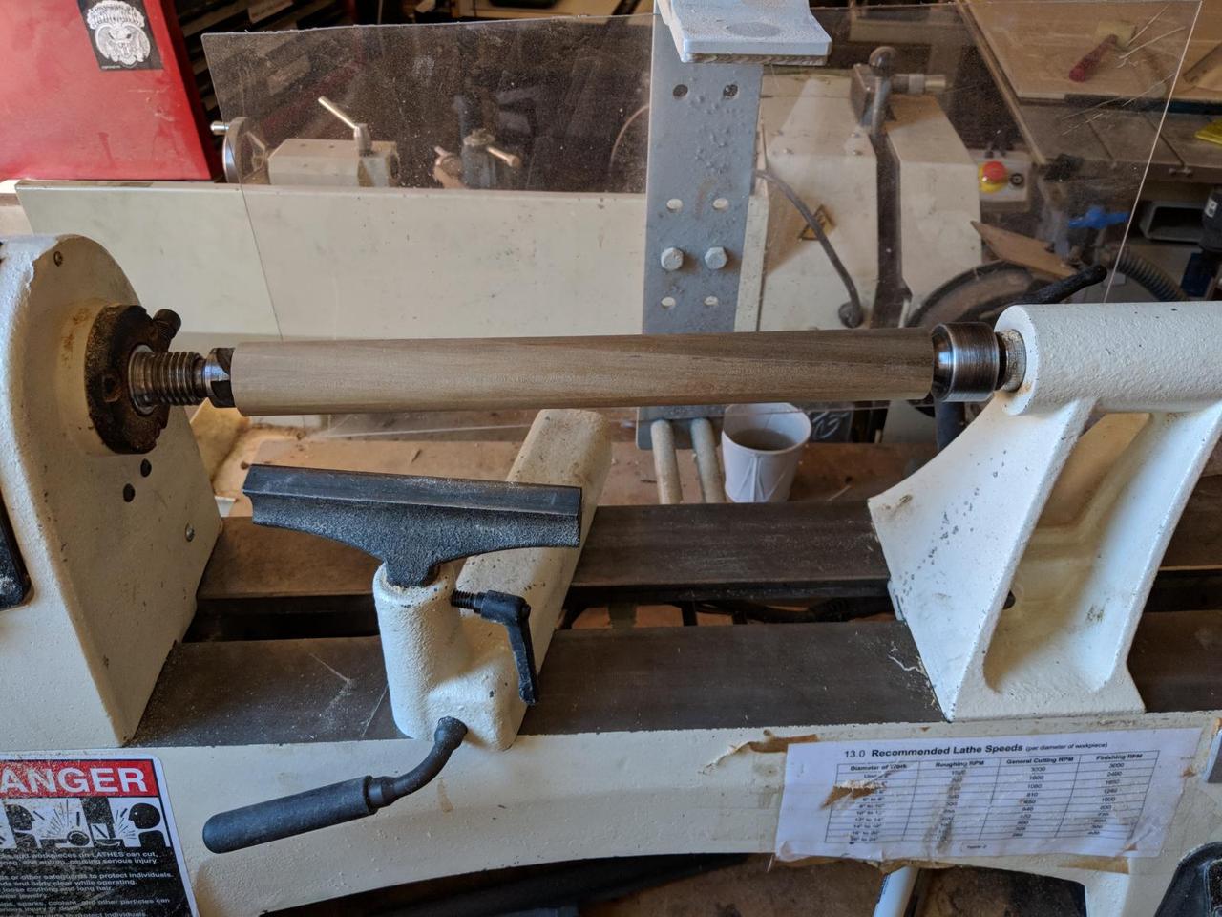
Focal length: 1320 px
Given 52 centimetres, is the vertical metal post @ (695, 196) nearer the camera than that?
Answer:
no
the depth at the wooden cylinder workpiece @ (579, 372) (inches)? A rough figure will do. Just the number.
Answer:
30
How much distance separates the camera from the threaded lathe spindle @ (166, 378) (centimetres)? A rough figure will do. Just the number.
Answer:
79
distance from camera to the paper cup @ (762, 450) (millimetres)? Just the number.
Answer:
1280
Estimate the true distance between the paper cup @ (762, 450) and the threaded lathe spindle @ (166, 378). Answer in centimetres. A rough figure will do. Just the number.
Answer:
64
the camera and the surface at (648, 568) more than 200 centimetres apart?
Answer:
no
